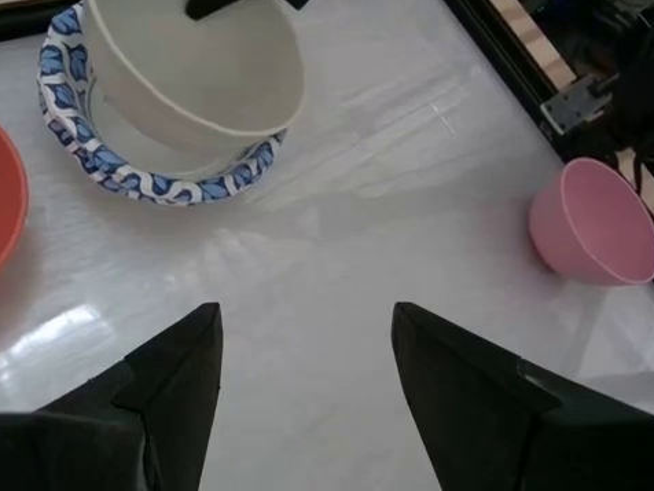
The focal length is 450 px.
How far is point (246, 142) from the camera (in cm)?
28.2
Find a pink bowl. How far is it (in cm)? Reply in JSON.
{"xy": [594, 231], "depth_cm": 54.7}
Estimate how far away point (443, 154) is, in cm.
53.0
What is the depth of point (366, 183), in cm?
46.0
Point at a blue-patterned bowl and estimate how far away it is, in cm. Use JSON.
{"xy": [65, 77], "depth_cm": 31.4}
